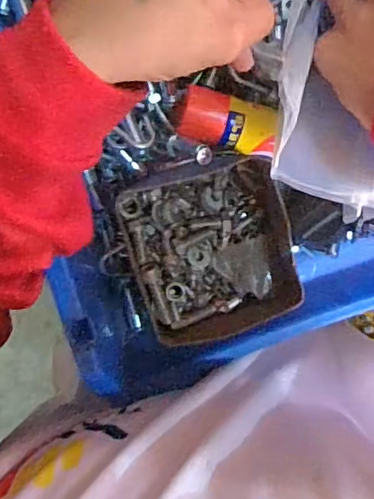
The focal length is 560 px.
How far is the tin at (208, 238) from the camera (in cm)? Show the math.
Edge pixels: (180, 165), (234, 336)
Physical span ≈ 13.7 cm
Span in pixels = √((234 − 180)² + (336 − 165)²) = 179 px
Distance = focal length × physical span / span in pixels = 560 × 13.7 / 179 = 42.9 cm
